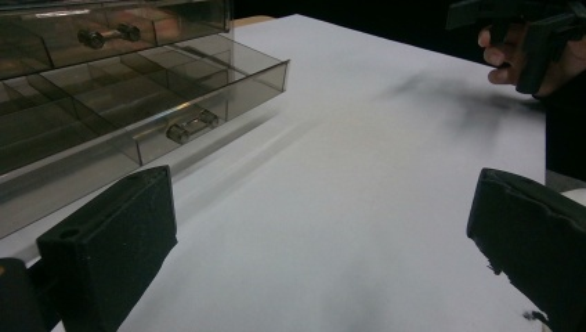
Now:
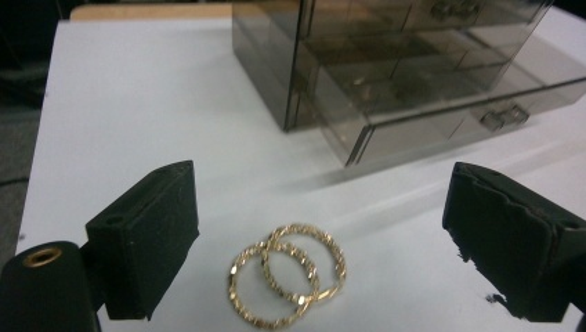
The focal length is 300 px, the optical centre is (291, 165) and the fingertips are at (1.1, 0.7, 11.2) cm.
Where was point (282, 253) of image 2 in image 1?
out of view
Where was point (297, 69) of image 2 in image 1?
out of view
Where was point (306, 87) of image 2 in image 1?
out of view
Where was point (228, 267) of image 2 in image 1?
out of view
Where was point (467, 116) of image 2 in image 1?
[154, 136]
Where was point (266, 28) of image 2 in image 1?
out of view
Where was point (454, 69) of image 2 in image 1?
[169, 88]
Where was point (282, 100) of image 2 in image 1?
out of view
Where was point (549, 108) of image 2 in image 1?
[264, 100]
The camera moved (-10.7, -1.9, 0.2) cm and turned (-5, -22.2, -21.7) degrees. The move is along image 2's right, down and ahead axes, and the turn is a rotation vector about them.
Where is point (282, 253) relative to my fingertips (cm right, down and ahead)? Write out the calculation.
In image 1: out of view, so can't triangulate
Depth ≈ 15.8 cm
Right of the camera = (x - centre x) * depth / focal length = (282 - 291) * 15.8 / 300 = -0.5 cm
Down from the camera = (y - centre y) * depth / focal length = (253 - 165) * 15.8 / 300 = 4.6 cm
Offset = (right, down, depth) - fingertips = (-0.5, 4.6, 15.8) - (1.1, 0.7, 11.2) = (-1.6, 3.9, 4.6) cm
Would closing now pinch that exact spot? no
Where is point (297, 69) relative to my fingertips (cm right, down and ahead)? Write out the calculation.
In image 1: out of view, so can't triangulate
Depth ≈ 18.7 cm
Right of the camera = (x - centre x) * depth / focal length = (297 - 291) * 18.7 / 300 = 0.4 cm
Down from the camera = (y - centre y) * depth / focal length = (69 - 165) * 18.7 / 300 = -6.0 cm
Offset = (right, down, depth) - fingertips = (0.4, -6.0, 18.7) - (1.1, 0.7, 11.2) = (-0.7, -6.7, 7.5) cm
Would closing now pinch that exact spot? no
